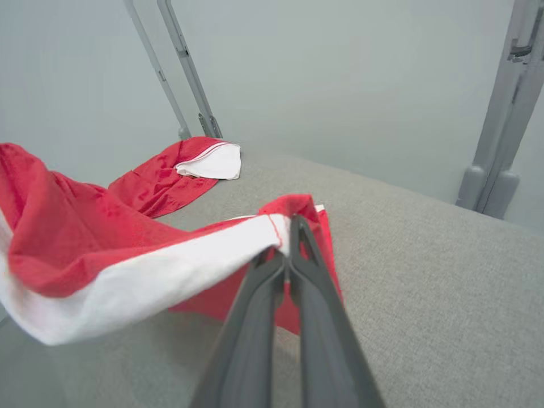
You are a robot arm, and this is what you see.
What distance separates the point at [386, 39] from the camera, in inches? 23.0 in.
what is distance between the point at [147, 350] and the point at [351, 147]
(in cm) 70.5 cm.
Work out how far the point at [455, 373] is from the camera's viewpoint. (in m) 0.234 m.
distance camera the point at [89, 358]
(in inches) 13.5 in.
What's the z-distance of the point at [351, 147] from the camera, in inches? 32.1 in.
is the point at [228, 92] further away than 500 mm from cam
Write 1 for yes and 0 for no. 1
